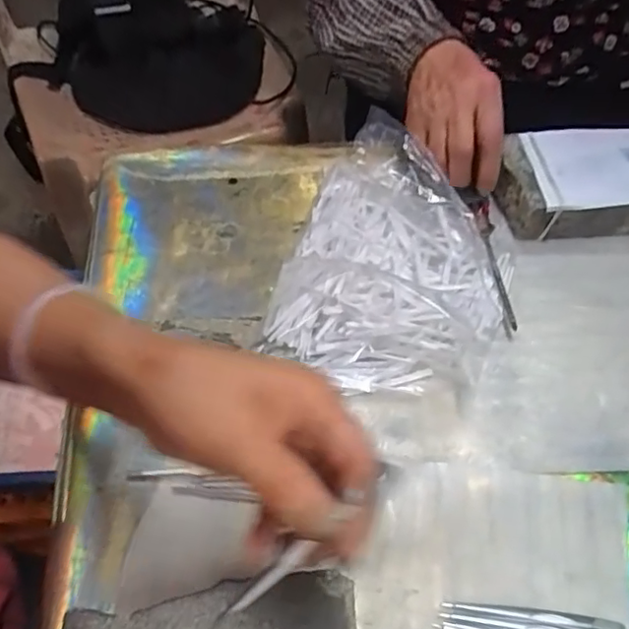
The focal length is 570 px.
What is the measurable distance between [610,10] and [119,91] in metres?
0.634

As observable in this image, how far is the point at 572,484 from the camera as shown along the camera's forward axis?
369mm

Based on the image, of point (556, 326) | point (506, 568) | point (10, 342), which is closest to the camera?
point (10, 342)

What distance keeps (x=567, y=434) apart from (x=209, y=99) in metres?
0.731

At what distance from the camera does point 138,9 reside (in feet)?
2.849

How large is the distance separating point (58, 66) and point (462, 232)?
2.352ft

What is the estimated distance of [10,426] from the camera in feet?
2.330

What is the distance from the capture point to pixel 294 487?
217 mm

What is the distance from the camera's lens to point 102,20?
2.729ft

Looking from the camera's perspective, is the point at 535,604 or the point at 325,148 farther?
the point at 325,148

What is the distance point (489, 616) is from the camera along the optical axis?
0.326 metres

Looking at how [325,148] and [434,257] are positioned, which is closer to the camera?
[434,257]

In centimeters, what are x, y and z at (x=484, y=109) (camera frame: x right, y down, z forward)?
(13.6, -15.7, 48.8)

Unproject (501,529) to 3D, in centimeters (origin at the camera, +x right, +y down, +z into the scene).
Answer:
(12.5, 14.4, 36.1)

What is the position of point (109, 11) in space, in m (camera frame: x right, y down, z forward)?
(-0.264, -0.381, 0.826)

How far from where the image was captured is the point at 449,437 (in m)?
0.401

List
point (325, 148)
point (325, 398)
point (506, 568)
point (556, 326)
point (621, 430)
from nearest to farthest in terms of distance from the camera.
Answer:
1. point (325, 398)
2. point (506, 568)
3. point (621, 430)
4. point (556, 326)
5. point (325, 148)

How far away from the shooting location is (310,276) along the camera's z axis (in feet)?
1.512

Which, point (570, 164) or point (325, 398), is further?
point (570, 164)

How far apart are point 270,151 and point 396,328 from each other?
248 millimetres

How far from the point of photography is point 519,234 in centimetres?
53.1

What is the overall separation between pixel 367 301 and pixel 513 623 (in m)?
0.237

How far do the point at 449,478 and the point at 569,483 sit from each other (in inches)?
3.18
